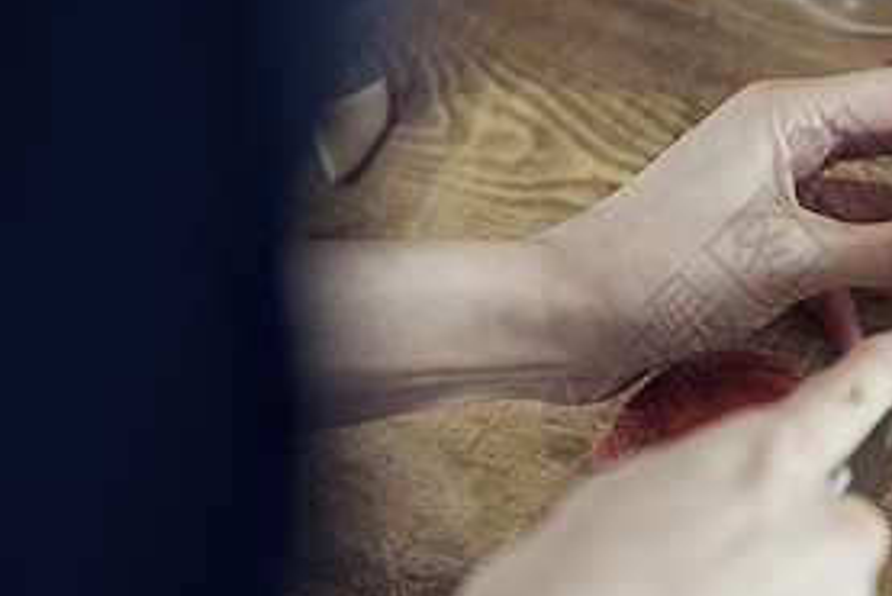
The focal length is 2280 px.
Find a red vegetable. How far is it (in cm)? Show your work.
Location: (690, 401)
Opposite edges: (590, 452), (787, 365)
Span in the image = √((787 - 590)² + (452 - 365)²) = 215 px
Real span ≈ 8.4 cm
Depth = focal length × real span / span in the image = 2280 × 8.4 / 215 = 89.1 cm
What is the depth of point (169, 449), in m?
0.75
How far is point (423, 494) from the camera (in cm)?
91.6
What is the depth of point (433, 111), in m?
1.03
